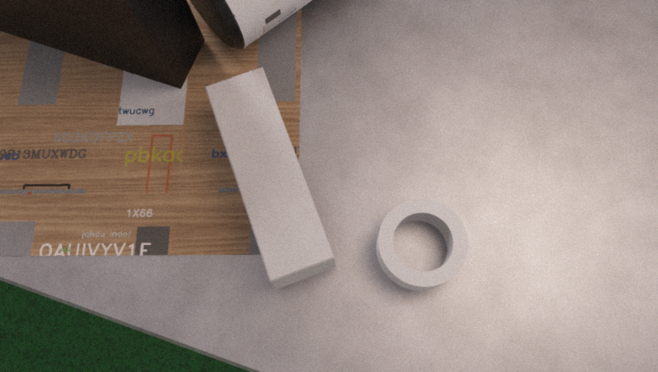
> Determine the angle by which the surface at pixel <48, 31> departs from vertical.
0°.
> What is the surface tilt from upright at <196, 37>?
0°.
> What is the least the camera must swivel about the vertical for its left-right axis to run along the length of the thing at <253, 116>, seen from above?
70°.
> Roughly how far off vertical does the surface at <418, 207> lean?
90°.
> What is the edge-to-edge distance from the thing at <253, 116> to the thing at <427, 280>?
2.4 centimeters.
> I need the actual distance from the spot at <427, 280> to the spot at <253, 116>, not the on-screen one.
12.9 centimeters.
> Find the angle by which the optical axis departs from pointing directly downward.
17°.
